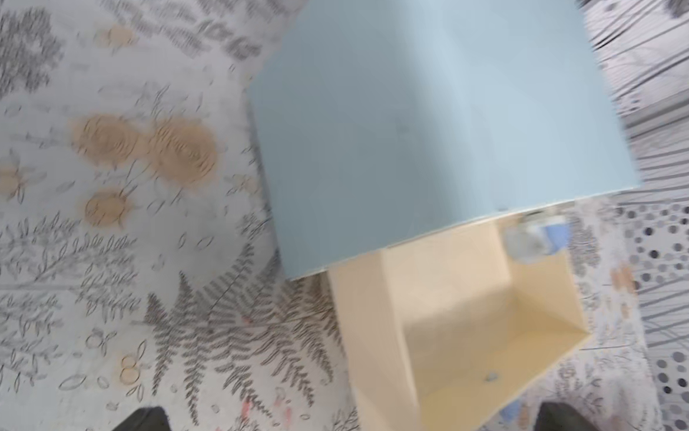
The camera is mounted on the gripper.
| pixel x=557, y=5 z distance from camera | 23 centimeters |
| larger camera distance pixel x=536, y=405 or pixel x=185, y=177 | pixel x=536, y=405 |
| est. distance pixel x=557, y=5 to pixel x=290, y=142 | 17 centimeters |
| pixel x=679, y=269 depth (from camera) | 60 centimeters |
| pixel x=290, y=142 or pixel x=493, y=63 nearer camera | pixel x=493, y=63 |
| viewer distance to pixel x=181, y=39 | 27 centimeters |
